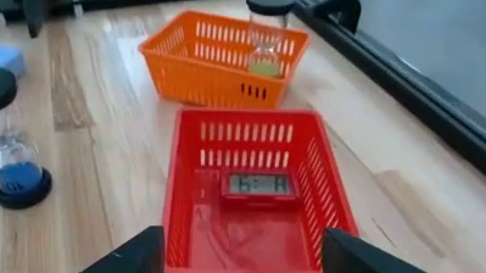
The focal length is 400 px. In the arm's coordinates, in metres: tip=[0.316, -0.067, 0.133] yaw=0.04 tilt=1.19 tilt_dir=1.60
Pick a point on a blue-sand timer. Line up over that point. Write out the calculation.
Blue-sand timer: pixel (0, 138)
Going straight down, the gripper lands: below the picture
Gap right in the picture ≈ -0.156 m
Gap up in the picture ≈ 0.157 m
Picture right, in the arm's axes = (cos(yaw), sin(yaw)) = (cos(0.04), sin(0.04)) = (0.999, 0.040)
Picture up, in the arm's axes = (-sin(yaw), cos(yaw)) = (-0.040, 0.999)
Move = gap right × picture right + gap up × picture up = -0.156 × (0.999, 0.040) + 0.157 × (-0.040, 0.999) = (-0.162, 0.151) m
Target = tip + move = (0.316, -0.067) + (-0.162, 0.151) = (0.154, 0.084) m
Distance to move = √((-0.162)² + 0.151²) = 0.221 m
Lined up already (within 0.02 m)? 0.221 ≥ 0.02, so no
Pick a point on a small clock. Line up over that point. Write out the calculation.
Small clock: pixel (257, 184)
Going straight down, the gripper lands: below the picture
Gap right in the picture ≈ 0.032 m
Gap up in the picture ≈ 0.161 m
Picture right, in the arm's axes = (cos(yaw), sin(yaw)) = (cos(0.04), sin(0.04)) = (0.999, 0.040)
Picture up, in the arm's axes = (-sin(yaw), cos(yaw)) = (-0.040, 0.999)
Move = gap right × picture right + gap up × picture up = 0.032 × (0.999, 0.040) + 0.161 × (-0.040, 0.999) = (0.026, 0.162) m
Target = tip + move = (0.316, -0.067) + (0.026, 0.162) = (0.342, 0.095) m
Distance to move = √(0.026² + 0.162²) = 0.164 m
Lined up already (within 0.02 m)? 0.164 ≥ 0.02, so no
